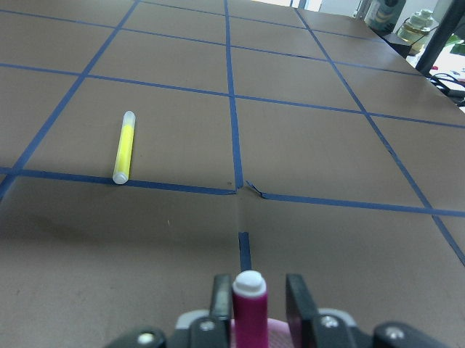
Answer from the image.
**Question:** How far am I from the pink pen, measured at the fingertips?
**Answer:** 2.9 cm

